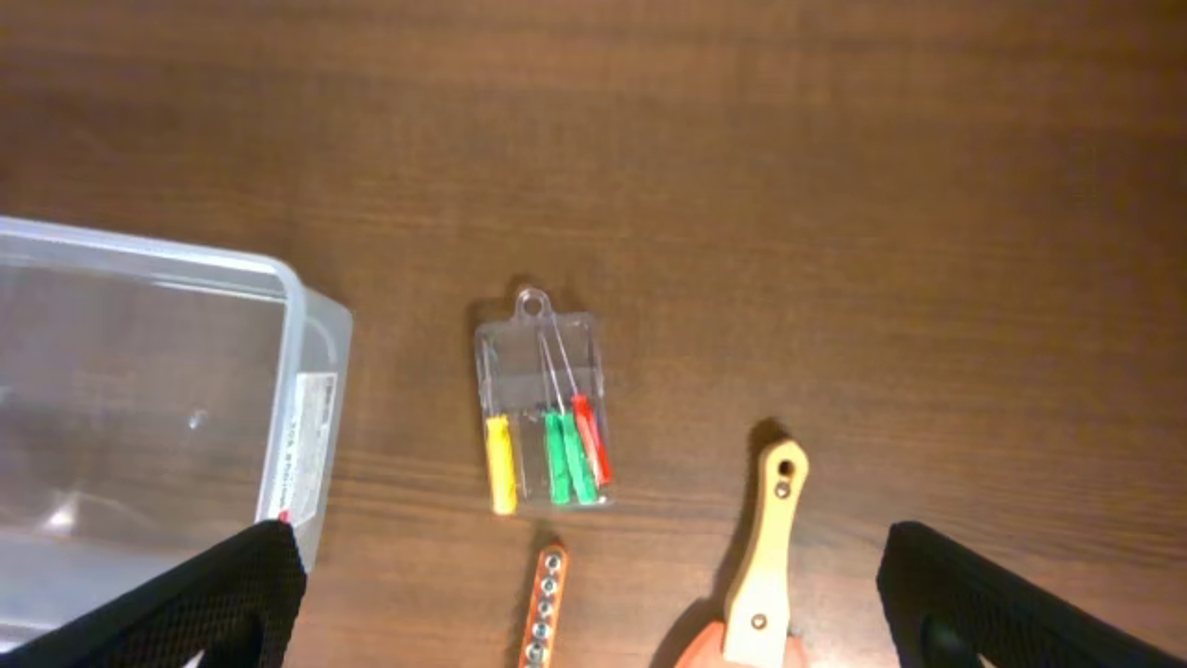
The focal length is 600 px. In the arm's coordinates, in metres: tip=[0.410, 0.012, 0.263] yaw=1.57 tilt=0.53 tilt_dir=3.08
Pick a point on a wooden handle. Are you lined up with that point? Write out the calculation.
Wooden handle: at (755, 600)
Where the gripper would land: (575, 435)
Error right in the picture: about 0.104 m
Error up in the picture: about -0.094 m
Picture right, in the arm's axes = (cos(yaw), sin(yaw)) = (cos(1.57), sin(1.57)) = (0.001, 1.000)
Picture up, in the arm's axes = (-sin(yaw), cos(yaw)) = (-1.000, 0.001)
Move = error right * picture right + error up * picture up = 0.104 * (0.001, 1.000) + (-0.094) * (-1.000, 0.001) = (0.094, 0.104) m
Target = tip + move = (0.410, 0.012) + (0.094, 0.104) = (0.504, 0.116) m
Length of the move = sqrt(0.094^2 + 0.104^2) = 0.140 m
Lined up (within 0.02 m)? 0.140 >= 0.02, so no
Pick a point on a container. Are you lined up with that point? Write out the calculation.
Container: at (175, 349)
Where the gripper would land: (575, 435)
Error right in the picture: about -0.247 m
Error up in the picture: about 0.049 m
Picture right, in the arm's axes = (cos(yaw), sin(yaw)) = (cos(1.57), sin(1.57)) = (0.001, 1.000)
Picture up, in the arm's axes = (-sin(yaw), cos(yaw)) = (-1.000, 0.001)
Move = error right * picture right + error up * picture up = -0.247 * (0.001, 1.000) + 0.049 * (-1.000, 0.001) = (-0.049, -0.247) m
Target = tip + move = (0.410, 0.012) + (-0.049, -0.247) = (0.361, -0.235) m
Length of the move = sqrt((-0.049)^2 + (-0.247)^2) = 0.252 m
Lined up (within 0.02 m)? 0.252 >= 0.02, so no
